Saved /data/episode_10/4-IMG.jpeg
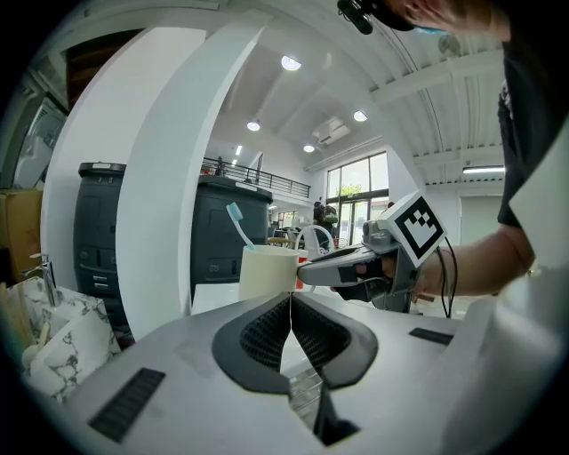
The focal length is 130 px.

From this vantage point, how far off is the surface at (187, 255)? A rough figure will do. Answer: ~0.5 m.
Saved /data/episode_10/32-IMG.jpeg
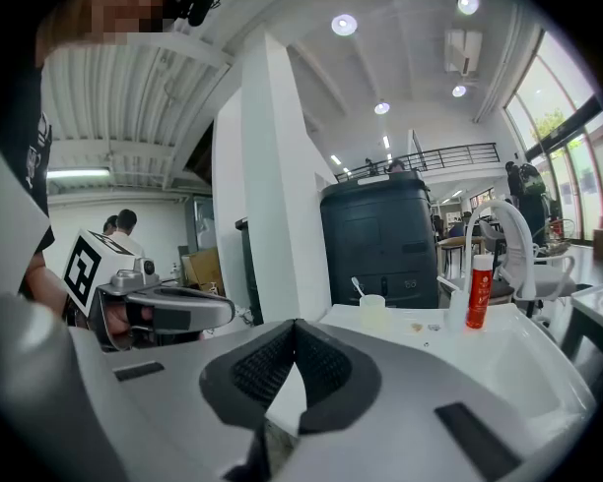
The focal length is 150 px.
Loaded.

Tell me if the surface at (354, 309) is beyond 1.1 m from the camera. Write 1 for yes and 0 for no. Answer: 0
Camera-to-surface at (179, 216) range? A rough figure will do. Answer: ~2.7 m.
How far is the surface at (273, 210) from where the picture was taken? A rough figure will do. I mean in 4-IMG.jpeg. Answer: ~7.1 m.
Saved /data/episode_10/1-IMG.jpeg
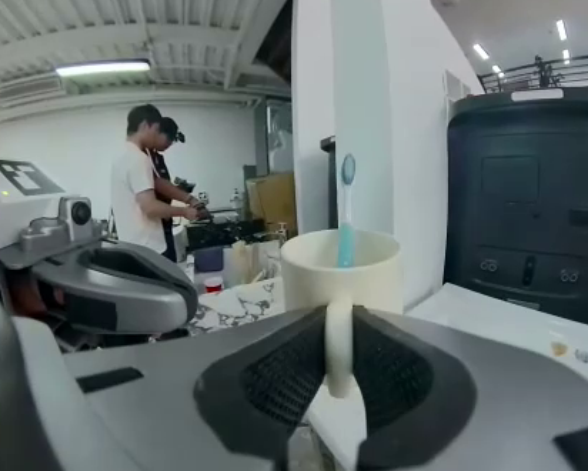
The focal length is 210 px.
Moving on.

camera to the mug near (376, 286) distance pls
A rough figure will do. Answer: ~0.1 m.
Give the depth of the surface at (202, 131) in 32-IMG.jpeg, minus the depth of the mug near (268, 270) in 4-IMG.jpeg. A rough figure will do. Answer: 1.3 m.
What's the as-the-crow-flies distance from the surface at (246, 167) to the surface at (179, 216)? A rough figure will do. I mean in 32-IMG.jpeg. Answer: ~3.3 m.
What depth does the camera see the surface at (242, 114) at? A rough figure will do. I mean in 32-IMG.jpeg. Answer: ~0.6 m.
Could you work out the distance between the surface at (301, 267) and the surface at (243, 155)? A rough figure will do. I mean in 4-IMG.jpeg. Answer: ~6.6 m.
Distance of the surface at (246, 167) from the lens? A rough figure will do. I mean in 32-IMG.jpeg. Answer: ~0.5 m.
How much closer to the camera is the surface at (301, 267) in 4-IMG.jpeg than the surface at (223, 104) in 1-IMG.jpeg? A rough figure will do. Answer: 3.0 m.
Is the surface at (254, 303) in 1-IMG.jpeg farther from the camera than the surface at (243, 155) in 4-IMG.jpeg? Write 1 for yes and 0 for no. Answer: 0
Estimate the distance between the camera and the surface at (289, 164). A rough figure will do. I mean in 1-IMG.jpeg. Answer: ~2.1 m.
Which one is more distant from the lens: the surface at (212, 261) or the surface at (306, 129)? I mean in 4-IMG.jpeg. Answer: The surface at (306, 129).
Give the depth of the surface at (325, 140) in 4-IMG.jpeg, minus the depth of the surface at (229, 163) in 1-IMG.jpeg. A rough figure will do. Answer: 1.5 m.
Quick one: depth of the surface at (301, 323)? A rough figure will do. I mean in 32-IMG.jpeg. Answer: ~0.1 m.
